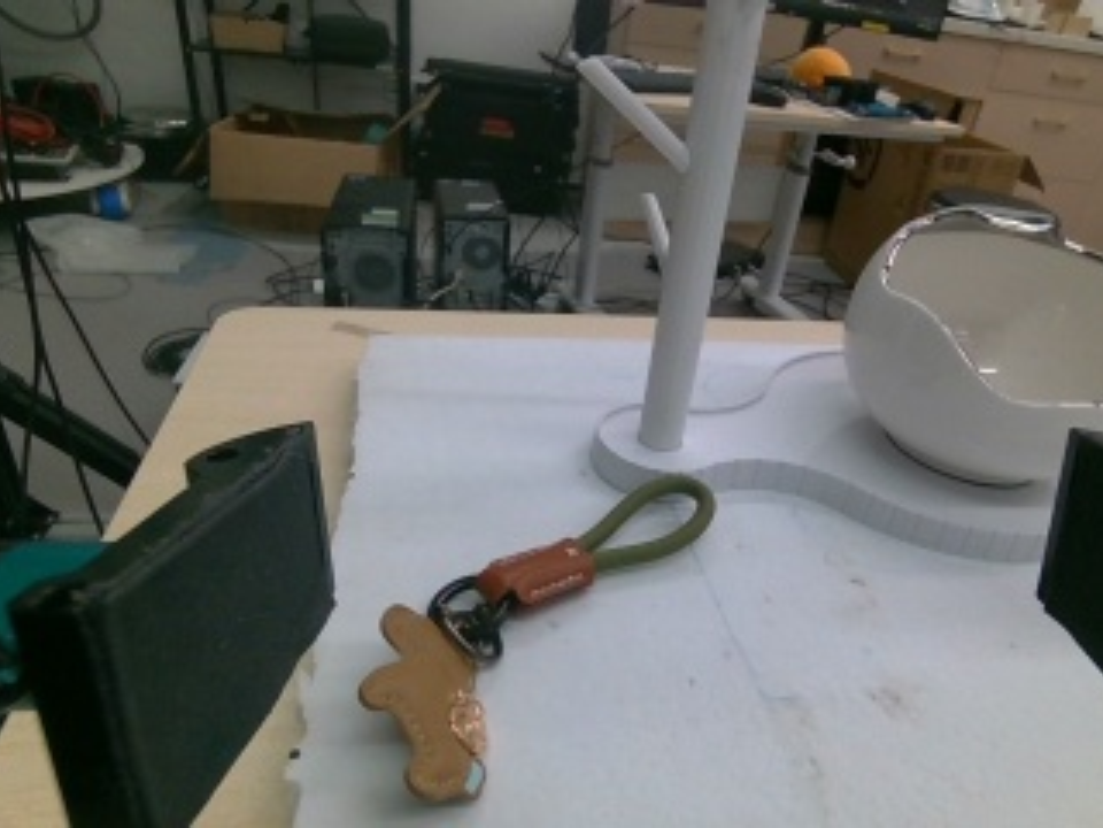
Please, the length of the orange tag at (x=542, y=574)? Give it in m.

Approx. 0.040 metres

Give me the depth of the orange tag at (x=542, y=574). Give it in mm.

Approx. 254 millimetres

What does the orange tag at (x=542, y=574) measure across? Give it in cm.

Approx. 1.9 centimetres

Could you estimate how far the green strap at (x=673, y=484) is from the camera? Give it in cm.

Approx. 30.8 centimetres

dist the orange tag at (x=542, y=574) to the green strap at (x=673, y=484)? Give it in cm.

Approx. 7.7 centimetres

